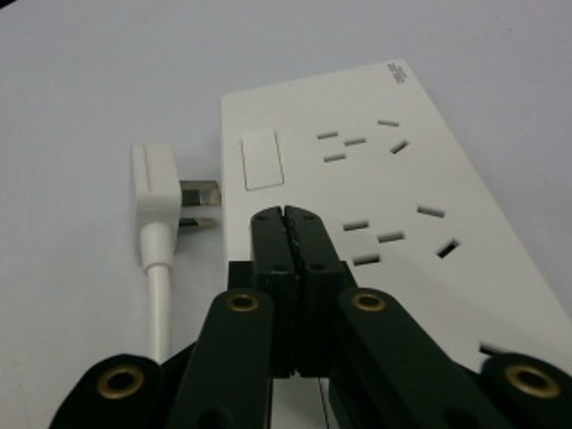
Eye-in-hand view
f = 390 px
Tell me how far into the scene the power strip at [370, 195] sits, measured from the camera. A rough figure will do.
13 cm
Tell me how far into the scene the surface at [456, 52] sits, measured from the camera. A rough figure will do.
22 cm
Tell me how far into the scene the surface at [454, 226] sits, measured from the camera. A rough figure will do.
12 cm
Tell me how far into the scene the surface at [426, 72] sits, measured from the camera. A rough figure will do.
21 cm
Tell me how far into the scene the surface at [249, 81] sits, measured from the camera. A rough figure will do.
22 cm
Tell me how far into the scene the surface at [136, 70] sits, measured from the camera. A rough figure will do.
25 cm
